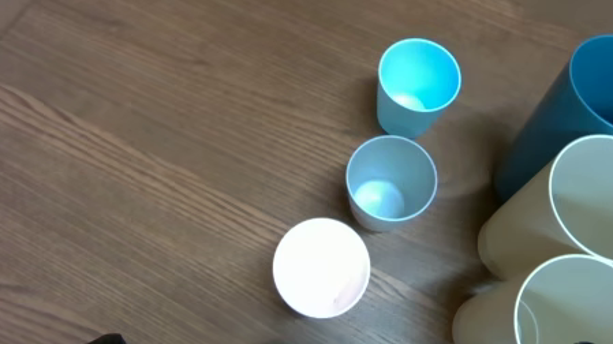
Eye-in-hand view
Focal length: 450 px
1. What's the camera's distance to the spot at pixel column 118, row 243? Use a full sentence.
The spot at pixel column 118, row 243 is at a depth of 43.7 centimetres.
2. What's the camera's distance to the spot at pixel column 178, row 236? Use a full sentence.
The spot at pixel column 178, row 236 is at a depth of 43.8 centimetres.
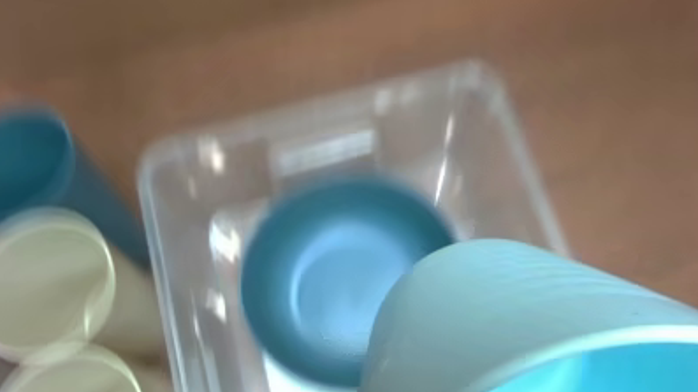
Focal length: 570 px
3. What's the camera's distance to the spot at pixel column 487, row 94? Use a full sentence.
The spot at pixel column 487, row 94 is at a depth of 43.0 centimetres.
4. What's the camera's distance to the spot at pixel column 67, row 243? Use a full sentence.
The spot at pixel column 67, row 243 is at a depth of 39.0 centimetres.
